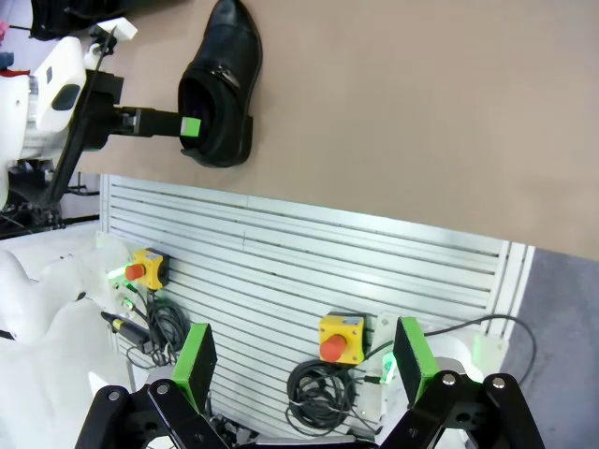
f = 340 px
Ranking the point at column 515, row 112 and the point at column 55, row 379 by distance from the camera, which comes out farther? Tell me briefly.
The more distant is the point at column 55, row 379.
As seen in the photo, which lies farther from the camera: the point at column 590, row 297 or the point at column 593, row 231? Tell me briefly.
the point at column 590, row 297
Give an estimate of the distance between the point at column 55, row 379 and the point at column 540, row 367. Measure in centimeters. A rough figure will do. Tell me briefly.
Close to 201 cm.
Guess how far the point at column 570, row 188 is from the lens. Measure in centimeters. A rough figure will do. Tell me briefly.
Somewhere near 32 cm.
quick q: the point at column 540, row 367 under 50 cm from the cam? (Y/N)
N
